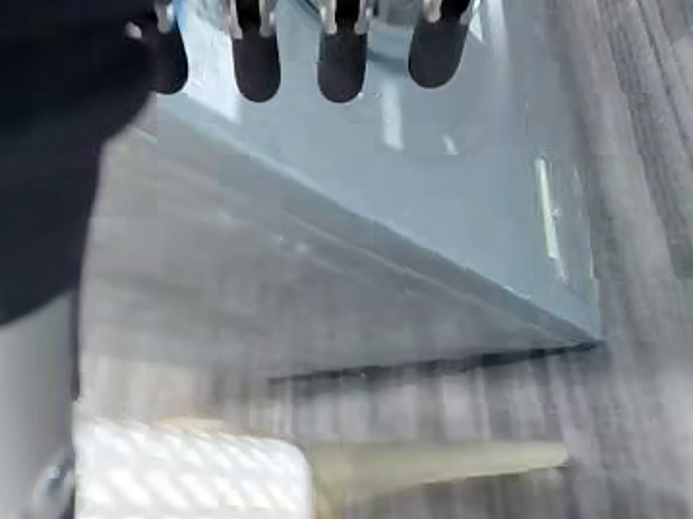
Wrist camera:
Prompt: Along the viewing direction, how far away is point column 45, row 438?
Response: Roughly 76 mm from the viewpoint.

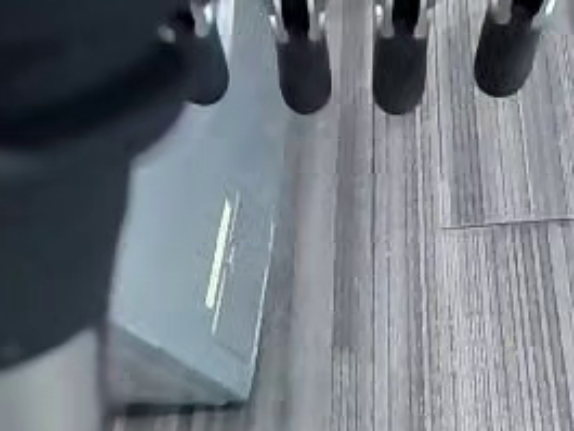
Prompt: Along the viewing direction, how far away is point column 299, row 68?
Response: Roughly 234 mm from the viewpoint.

